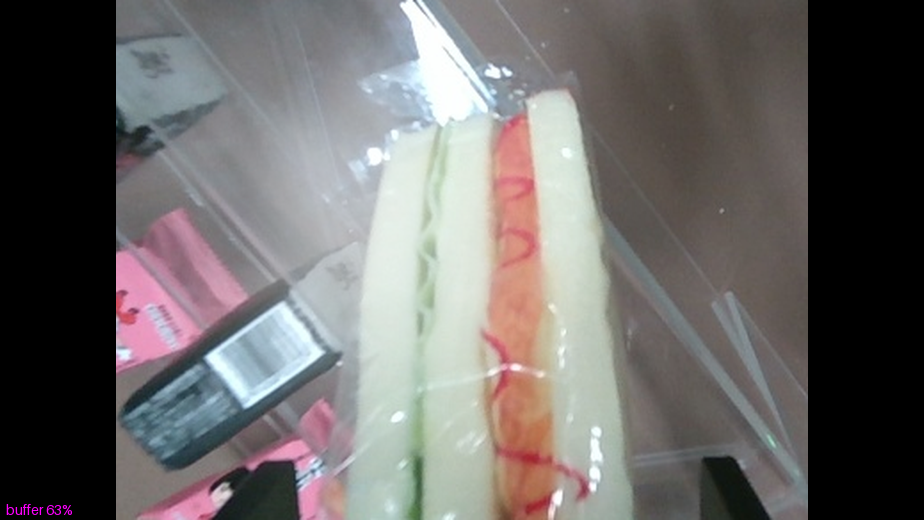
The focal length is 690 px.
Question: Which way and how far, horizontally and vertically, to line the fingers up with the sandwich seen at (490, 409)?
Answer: 0.0 inches to the left, 1.0 inches up

